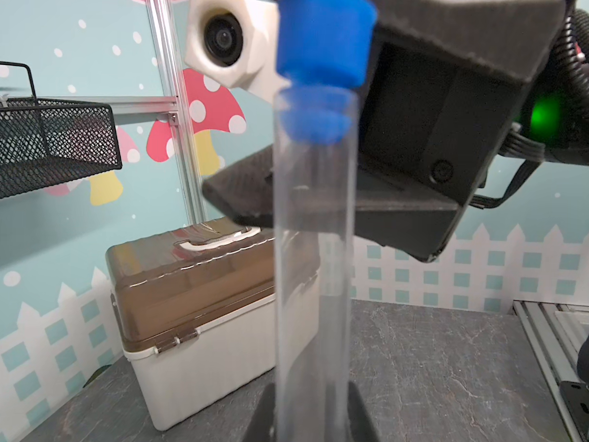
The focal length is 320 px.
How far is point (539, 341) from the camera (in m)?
0.550
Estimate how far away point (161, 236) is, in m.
0.535
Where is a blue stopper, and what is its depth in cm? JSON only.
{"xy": [327, 17], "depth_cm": 5.8}
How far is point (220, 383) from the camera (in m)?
0.477
